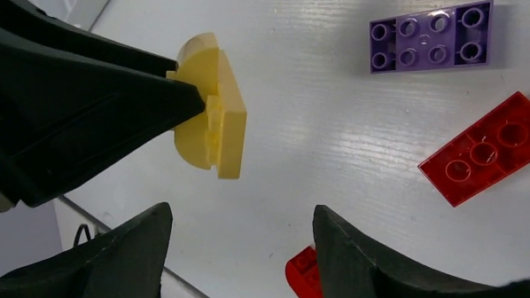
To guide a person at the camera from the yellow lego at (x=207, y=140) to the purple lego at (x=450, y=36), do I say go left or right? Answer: right
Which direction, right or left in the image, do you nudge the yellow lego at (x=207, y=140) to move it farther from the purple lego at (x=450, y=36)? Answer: left
